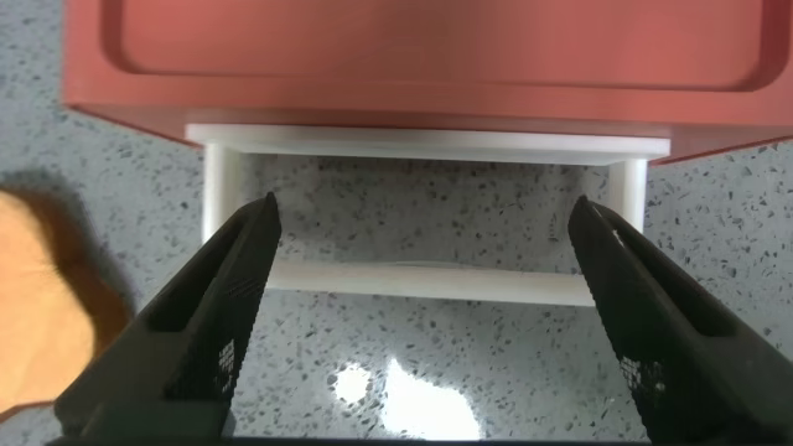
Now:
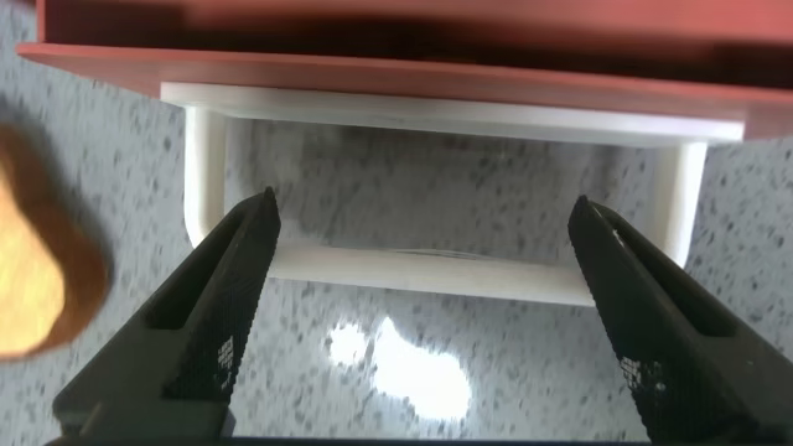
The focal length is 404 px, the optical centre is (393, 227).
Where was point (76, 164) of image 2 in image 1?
[104, 225]
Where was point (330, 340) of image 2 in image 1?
[332, 377]
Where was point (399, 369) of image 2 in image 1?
[396, 403]
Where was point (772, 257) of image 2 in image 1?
[728, 286]
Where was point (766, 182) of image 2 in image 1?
[715, 220]
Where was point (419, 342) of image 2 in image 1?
[414, 378]
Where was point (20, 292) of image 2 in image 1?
[55, 343]
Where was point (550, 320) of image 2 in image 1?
[533, 352]
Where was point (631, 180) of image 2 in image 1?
hidden
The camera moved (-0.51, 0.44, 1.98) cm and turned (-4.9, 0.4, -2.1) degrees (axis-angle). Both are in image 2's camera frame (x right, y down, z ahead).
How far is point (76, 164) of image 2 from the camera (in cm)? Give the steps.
In image 1: (104, 225)
Lens distortion: small
With the camera's turn undone = (104, 225) rotated by (4.9, -0.4, 2.1) degrees = (99, 179)
Disparity in x = 99 - 76 = 23 px
Pixels from centre = 99 - 393 = -294 px
Depth = (focal length · move right - pixels from centre · move ahead) / disparity = (404 · (-0.51) - (-294) · 1.98) / 23 = (-206.04 - (-582.12)) / 23 = 376.08 / 23 = 16.4 cm
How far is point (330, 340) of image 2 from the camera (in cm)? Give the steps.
In image 1: (332, 377)
Lens distortion: small
With the camera's turn undone = (332, 377) rotated by (4.9, -0.4, 2.1) degrees = (326, 337)
Disparity in x = 326 - 330 = -4 px, too small to triangulate
Estimated depth ≈ 16.7 cm
